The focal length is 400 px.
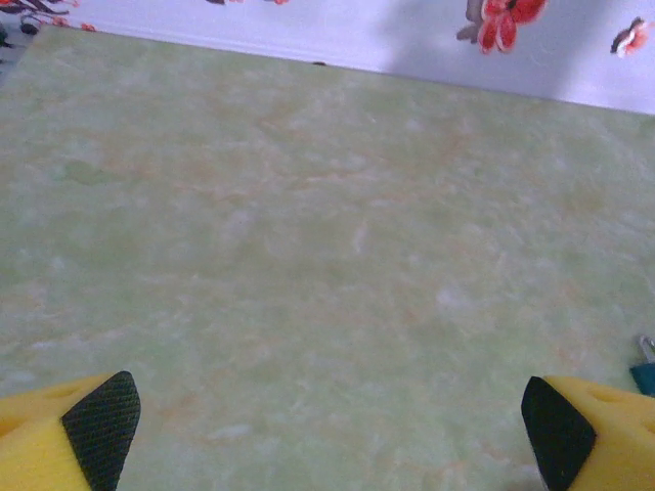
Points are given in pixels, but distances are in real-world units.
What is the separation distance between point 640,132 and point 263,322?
55.7 centimetres

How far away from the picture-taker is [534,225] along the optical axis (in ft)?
1.417

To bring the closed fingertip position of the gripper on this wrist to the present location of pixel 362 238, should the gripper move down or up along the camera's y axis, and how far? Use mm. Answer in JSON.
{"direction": "up", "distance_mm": 36}

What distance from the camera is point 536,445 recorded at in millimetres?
89

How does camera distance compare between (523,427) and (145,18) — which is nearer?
(523,427)

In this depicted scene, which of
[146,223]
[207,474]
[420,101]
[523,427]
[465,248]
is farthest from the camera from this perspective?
[420,101]

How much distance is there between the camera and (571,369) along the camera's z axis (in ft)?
1.170

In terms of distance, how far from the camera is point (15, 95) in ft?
1.397

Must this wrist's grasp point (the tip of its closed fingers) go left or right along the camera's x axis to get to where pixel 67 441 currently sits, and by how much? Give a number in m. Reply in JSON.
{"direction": "left", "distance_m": 0.047}

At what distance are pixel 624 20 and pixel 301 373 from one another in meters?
0.522

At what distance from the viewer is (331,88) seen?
49.6cm

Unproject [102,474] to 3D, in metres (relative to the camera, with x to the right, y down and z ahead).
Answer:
(-0.045, 0.046, 0.081)

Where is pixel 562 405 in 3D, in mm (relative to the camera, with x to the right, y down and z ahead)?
(47, 32, 80)

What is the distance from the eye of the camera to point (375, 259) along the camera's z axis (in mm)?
386

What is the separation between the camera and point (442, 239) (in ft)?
1.335

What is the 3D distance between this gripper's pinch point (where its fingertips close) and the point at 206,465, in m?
0.245

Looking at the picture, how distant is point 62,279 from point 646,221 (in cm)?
60.4

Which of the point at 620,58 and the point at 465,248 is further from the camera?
the point at 620,58

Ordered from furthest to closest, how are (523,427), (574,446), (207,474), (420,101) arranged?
(420,101), (523,427), (207,474), (574,446)

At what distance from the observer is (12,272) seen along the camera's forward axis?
0.333 meters

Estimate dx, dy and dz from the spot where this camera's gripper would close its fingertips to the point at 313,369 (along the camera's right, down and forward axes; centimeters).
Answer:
(-1.2, 7.2, 23.2)

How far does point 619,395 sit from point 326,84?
0.482 meters

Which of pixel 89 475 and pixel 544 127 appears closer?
pixel 89 475

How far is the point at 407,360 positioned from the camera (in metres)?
0.342

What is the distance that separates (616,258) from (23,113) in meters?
0.645

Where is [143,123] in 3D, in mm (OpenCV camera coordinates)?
(-198, -131, 430)

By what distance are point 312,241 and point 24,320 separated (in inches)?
9.67
